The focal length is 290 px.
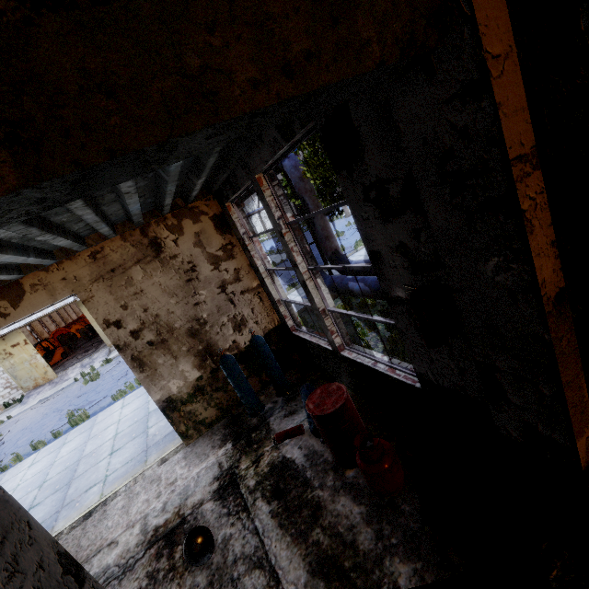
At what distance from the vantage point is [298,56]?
1.05m

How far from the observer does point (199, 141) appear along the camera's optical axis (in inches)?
42.1

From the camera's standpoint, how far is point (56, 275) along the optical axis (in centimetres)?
527

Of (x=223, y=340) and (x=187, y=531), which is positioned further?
(x=223, y=340)

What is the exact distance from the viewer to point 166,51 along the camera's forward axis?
0.84 m

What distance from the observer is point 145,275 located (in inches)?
232

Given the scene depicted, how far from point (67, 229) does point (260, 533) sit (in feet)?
16.3

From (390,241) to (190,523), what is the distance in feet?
16.8

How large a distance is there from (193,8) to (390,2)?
818 mm

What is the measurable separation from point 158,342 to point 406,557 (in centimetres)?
526

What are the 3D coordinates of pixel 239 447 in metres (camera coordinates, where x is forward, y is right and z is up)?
(5.64, -1.05, -2.94)

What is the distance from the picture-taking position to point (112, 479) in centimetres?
679

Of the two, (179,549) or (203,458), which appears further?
(203,458)

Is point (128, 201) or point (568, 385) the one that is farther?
point (128, 201)

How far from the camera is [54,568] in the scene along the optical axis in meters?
1.13

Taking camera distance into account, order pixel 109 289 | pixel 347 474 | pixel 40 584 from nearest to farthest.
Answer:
1. pixel 40 584
2. pixel 347 474
3. pixel 109 289

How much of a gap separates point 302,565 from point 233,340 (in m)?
4.22

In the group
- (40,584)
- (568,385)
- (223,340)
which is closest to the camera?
(40,584)

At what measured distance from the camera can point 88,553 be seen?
16.2 feet

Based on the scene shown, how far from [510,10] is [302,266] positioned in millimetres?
3559

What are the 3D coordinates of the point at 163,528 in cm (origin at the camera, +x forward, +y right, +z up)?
(471, -210, -375)

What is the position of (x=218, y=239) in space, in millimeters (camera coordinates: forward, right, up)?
(6445, -1662, 1198)

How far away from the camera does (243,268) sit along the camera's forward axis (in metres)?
6.73
